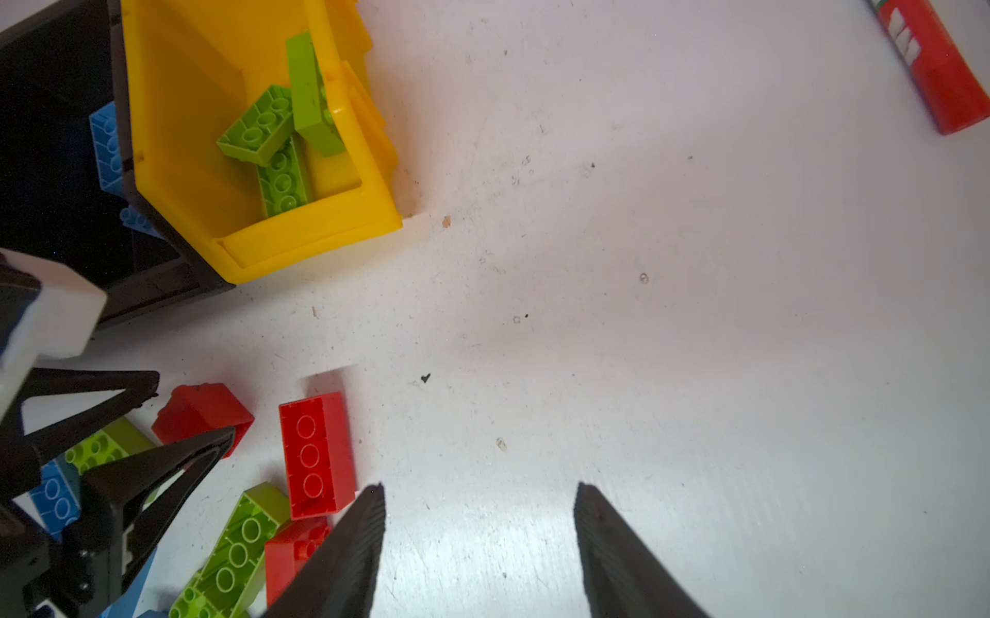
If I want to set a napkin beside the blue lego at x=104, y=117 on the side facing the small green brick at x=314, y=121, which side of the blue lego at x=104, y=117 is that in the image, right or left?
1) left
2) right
2
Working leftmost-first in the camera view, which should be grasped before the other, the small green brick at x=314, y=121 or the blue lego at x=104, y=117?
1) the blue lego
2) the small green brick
1
